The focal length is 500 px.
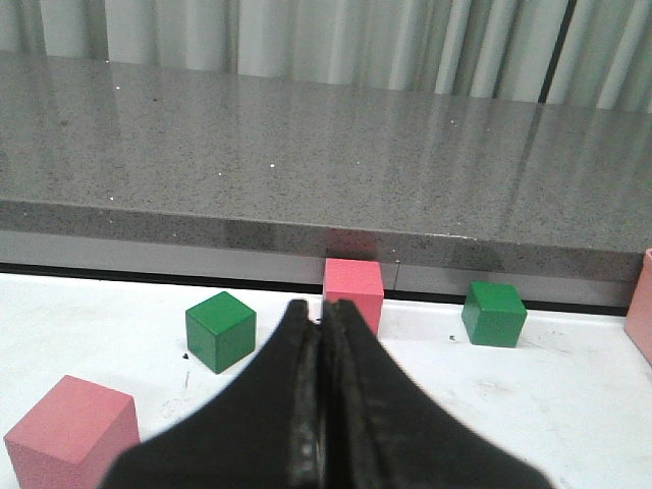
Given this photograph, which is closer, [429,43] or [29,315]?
[29,315]

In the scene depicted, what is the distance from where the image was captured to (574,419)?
458 millimetres

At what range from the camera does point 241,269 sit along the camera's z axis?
576 mm

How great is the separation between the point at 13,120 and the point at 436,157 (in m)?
0.612

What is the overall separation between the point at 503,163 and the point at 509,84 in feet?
1.454

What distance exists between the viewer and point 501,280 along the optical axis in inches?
22.52

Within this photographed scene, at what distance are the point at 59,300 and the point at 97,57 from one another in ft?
2.460

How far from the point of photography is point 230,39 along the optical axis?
1.083 meters

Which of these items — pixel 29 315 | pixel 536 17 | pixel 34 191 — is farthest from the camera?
pixel 536 17

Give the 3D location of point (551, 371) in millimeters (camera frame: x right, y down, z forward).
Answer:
(227, 151, 509)

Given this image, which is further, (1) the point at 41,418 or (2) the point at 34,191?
(2) the point at 34,191

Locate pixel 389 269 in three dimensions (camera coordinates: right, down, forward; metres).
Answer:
(0.071, 0.054, 0.567)

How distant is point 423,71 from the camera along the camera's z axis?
3.606ft

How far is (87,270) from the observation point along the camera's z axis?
0.580m

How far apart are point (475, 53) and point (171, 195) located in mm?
783

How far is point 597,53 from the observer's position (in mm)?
1075

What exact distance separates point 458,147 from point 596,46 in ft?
1.703

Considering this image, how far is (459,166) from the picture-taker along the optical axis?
2.364ft

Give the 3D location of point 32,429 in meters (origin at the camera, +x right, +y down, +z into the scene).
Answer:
(-0.196, 0.138, 0.334)

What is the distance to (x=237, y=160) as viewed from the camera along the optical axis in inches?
26.44

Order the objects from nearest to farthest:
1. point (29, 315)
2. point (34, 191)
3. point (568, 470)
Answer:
1. point (568, 470)
2. point (29, 315)
3. point (34, 191)

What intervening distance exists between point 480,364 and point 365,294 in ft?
0.452

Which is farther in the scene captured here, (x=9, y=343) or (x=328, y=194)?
(x=328, y=194)
